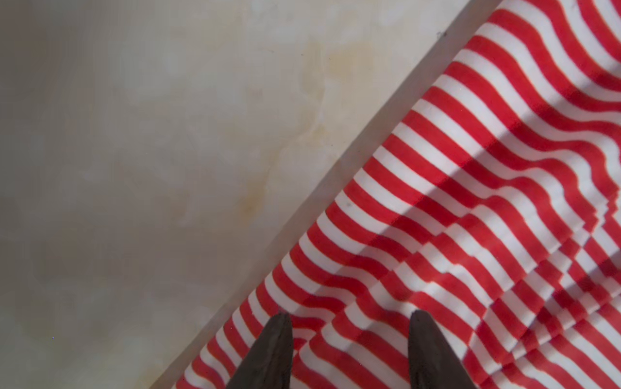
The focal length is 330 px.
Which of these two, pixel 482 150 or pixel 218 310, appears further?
pixel 218 310

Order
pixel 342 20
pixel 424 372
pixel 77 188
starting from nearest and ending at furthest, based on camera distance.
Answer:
pixel 424 372
pixel 342 20
pixel 77 188

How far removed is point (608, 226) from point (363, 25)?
0.10 metres

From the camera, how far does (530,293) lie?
10.5cm

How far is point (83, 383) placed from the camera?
148 mm

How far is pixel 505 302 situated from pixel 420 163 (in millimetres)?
54

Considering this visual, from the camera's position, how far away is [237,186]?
4.72 inches

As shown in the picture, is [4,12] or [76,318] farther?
[76,318]

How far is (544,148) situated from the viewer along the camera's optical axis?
0.296ft

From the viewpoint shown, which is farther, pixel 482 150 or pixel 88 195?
pixel 88 195

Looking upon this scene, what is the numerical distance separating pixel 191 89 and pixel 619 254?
155mm

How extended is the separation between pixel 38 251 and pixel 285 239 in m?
0.09

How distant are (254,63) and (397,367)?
0.10 m

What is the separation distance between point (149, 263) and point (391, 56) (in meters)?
0.11

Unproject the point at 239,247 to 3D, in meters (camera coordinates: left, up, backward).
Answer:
(0.025, -0.017, -0.126)

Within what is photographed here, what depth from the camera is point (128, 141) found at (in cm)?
11.9

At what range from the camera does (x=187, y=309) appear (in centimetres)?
13.5

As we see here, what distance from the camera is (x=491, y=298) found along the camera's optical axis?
10.0cm

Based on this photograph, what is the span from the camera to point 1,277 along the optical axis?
0.453 feet

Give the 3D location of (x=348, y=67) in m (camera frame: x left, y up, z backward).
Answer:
(-0.013, 0.040, -0.104)

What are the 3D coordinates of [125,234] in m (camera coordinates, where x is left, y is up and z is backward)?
(0.066, -0.012, -0.129)

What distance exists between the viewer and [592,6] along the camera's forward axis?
0.08 m

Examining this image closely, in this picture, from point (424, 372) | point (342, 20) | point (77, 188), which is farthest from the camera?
point (77, 188)
